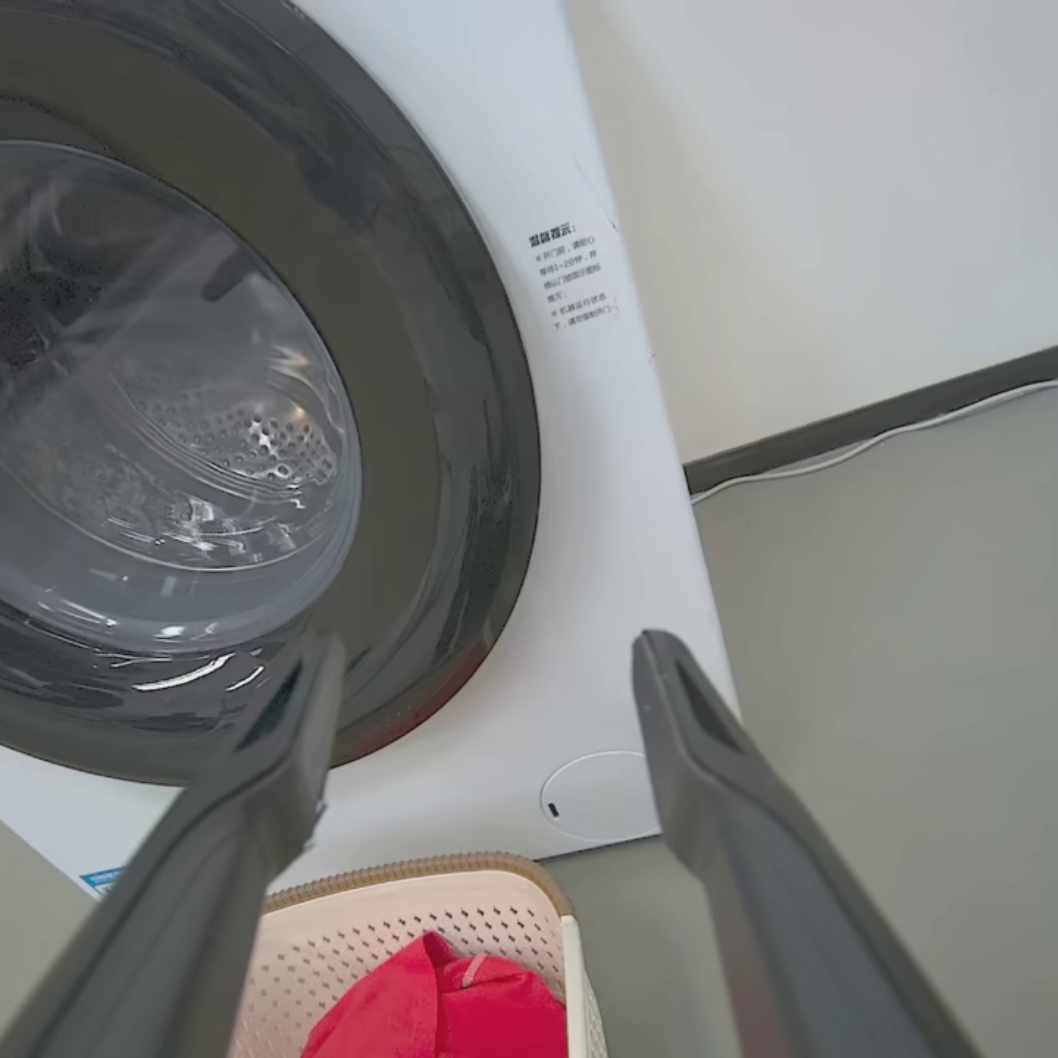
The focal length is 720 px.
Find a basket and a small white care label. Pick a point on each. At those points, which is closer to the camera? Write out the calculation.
Basket: pixel (343, 920), depth ≈ 49.5 cm
Small white care label: pixel (572, 281), depth ≈ 34.5 cm
Comparison: 34.5 < 49.5
Closer to the camera: small white care label
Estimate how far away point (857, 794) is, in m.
0.567
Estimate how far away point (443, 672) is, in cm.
43.8
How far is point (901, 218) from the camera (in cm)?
76.7
